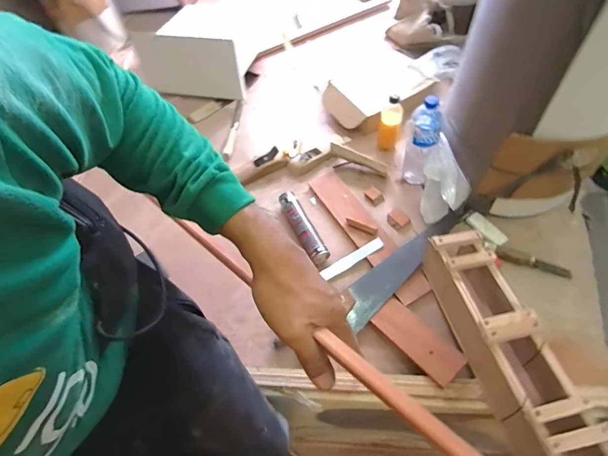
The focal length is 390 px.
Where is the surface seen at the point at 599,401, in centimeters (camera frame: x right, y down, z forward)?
(56.6, 33.3, 74.0)

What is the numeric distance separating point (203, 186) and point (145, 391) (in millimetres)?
345

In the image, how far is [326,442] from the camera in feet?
3.536

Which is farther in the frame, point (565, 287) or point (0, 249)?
point (565, 287)

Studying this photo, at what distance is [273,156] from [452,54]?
658 millimetres

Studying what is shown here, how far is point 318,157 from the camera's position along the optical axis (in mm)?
1123

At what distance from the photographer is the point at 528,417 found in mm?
610

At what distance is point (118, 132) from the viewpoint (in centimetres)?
32.7

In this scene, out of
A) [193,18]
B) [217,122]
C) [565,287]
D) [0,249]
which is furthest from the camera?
[193,18]

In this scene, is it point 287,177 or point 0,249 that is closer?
point 0,249

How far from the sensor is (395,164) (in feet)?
3.620

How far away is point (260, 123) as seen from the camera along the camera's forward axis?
1.242 m

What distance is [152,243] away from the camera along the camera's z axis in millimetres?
1018

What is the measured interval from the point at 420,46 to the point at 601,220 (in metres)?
0.806

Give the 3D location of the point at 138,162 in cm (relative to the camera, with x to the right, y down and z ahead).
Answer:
(-14.8, -5.9, 34.7)

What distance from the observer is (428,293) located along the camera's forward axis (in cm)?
89.6

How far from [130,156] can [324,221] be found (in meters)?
0.707

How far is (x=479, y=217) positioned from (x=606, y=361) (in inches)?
15.61

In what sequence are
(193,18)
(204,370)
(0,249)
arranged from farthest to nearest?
(193,18) > (204,370) > (0,249)

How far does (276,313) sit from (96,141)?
0.207 meters

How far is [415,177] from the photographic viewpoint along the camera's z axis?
1.075 metres

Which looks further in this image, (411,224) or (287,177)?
(287,177)

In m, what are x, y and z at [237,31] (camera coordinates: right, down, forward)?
(-0.246, -0.728, 1.436)
